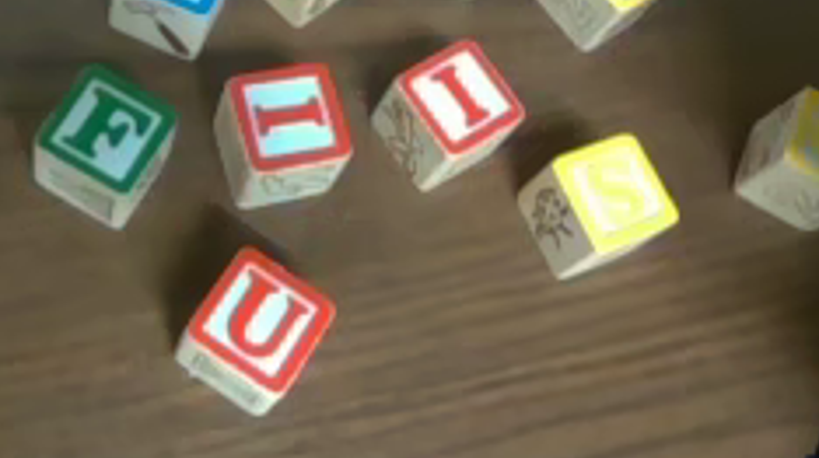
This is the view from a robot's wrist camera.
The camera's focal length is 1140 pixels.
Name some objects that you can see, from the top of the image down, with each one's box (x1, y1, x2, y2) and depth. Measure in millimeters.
1. wooden letter block: [371, 38, 525, 192], 333 mm
2. wooden letter block: [214, 63, 354, 210], 322 mm
3. wooden letter block: [35, 66, 175, 231], 312 mm
4. wooden letter block: [518, 133, 679, 280], 329 mm
5. wooden letter block: [175, 248, 336, 416], 295 mm

